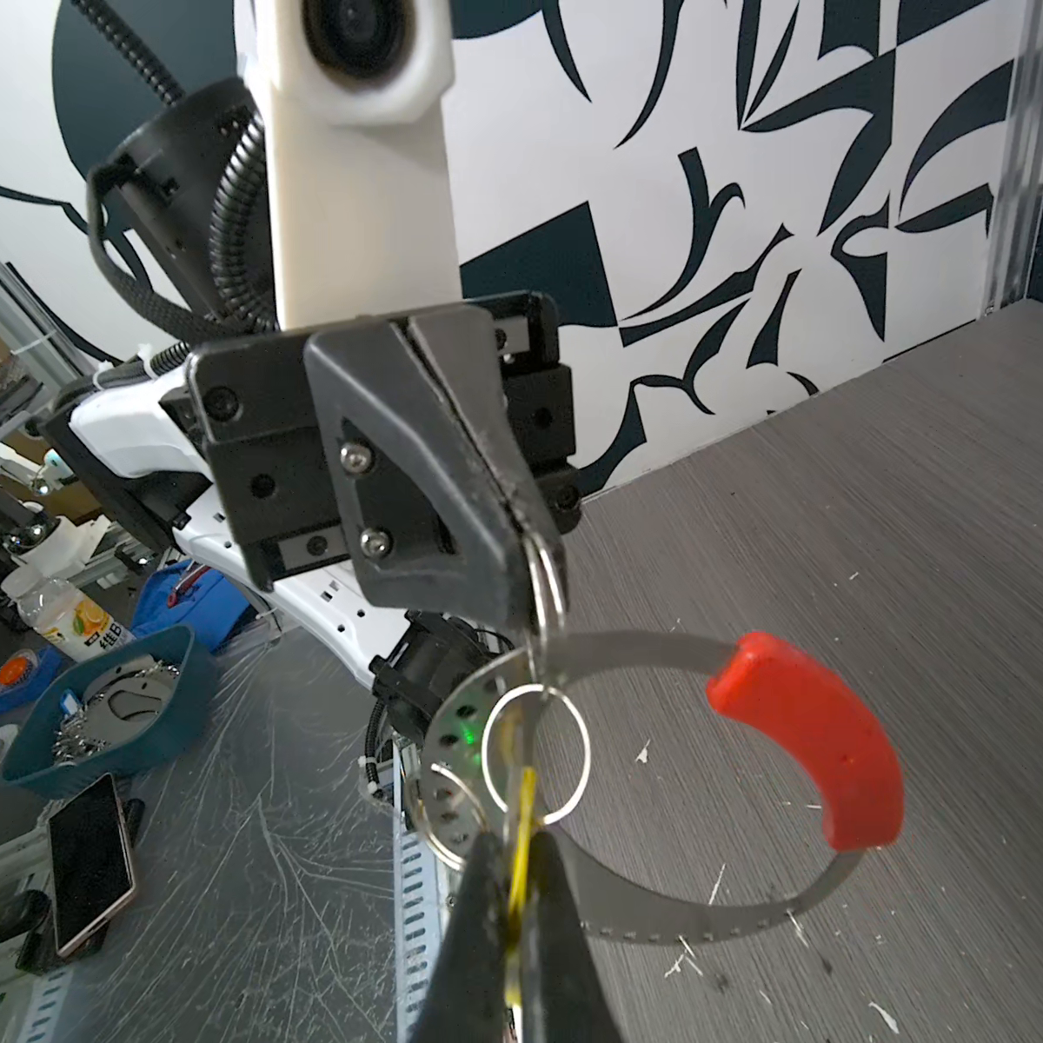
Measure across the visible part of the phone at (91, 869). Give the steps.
Real size ≈ 15.4 cm
Opposite edges: (87, 787), (95, 931)
Apparent size = sqrt((95 - 87)^2 + (931 - 787)^2) = 144 px
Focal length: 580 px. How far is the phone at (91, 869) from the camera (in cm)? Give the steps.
Distance = focal length * real size / apparent size = 580 * 15.4 / 144 = 62.0 cm
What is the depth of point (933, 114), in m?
0.618
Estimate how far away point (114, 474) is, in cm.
43.2
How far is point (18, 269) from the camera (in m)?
0.545
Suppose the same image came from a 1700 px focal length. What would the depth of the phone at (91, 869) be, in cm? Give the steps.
Distance = focal length * real size / apparent size = 1700 * 15.4 / 144 = 181.8 cm
